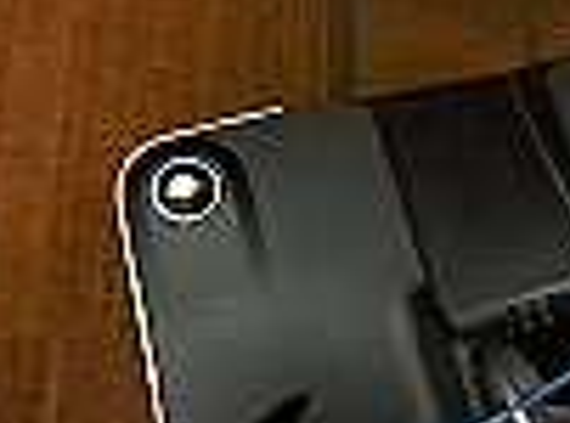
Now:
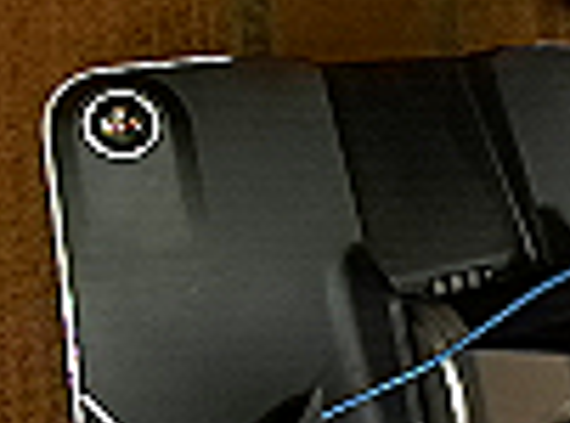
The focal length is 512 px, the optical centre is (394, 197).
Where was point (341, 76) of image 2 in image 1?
[392, 110]
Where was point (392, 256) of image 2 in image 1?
[455, 292]
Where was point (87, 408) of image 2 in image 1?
out of view
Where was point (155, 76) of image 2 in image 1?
[215, 137]
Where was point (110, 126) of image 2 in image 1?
[175, 193]
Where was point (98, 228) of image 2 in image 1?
[173, 290]
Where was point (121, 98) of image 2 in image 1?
[184, 166]
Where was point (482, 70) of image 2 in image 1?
[537, 85]
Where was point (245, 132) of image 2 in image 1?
[301, 182]
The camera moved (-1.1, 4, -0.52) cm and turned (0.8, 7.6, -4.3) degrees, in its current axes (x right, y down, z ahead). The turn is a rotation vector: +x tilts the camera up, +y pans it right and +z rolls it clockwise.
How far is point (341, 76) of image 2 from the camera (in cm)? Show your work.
Match in image 1: (392, 110)
Lens distortion: small
Without the rotation = (392, 110) rotated by (-0.8, -7.6, 4.3) degrees = (330, 114)
Disparity in y = 114 − 76 = 38 px
Pixels from centre = 114 − 197 = -83 px
Depth = (focal length × move down − pixels from centre × move ahead) / disparity = (512 × 4 − (-83) × (-0.52)) / 38 = (2048 − 43.16) / 38 = 2004.84 / 38 = 52.8 cm
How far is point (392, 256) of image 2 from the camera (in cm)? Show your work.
Match in image 1: (455, 292)
Lens distortion: small
Without the rotation = (455, 292) rotated by (-0.8, -7.6, 4.3) degrees = (379, 301)
Disparity in y = 301 − 256 = 45 px
Pixels from centre = 301 − 197 = 104 px
Depth = (focal length × move down − pixels from centre × move ahead) / disparity = (512 × 4 − 104 × (-0.52)) / 45 = (2048 − (-54.08)) / 45 = 2102.08 / 45 = 46.7 cm
